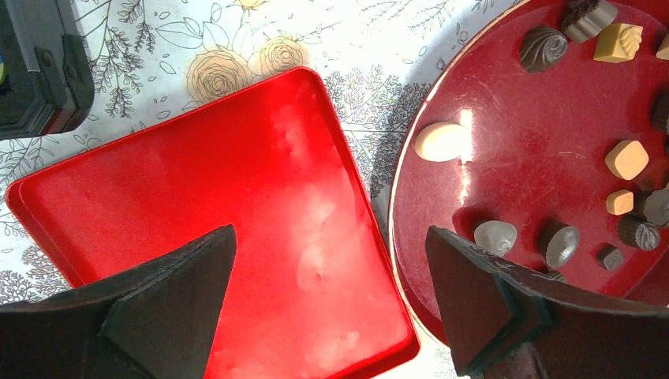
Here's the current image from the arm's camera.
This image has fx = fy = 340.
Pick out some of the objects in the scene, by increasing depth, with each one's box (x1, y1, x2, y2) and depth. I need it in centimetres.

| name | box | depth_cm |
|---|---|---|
| black plastic device | [0, 0, 95, 140] | 15.0 |
| dark brown chocolate | [520, 25, 568, 73] | 22.0 |
| caramel colored chocolate | [593, 24, 643, 63] | 22.8 |
| white oval chocolate | [413, 122, 471, 162] | 22.9 |
| dark red round plate | [390, 0, 669, 340] | 25.8 |
| red tray | [6, 69, 418, 379] | 26.0 |
| caramel colored chocolate | [605, 140, 649, 180] | 26.0 |
| dark brown chocolate | [540, 221, 580, 268] | 26.3 |
| caramel colored chocolate | [606, 190, 634, 216] | 27.5 |
| dark brown chocolate | [618, 215, 660, 251] | 28.2 |
| dark brown chocolate | [597, 245, 624, 271] | 29.1 |

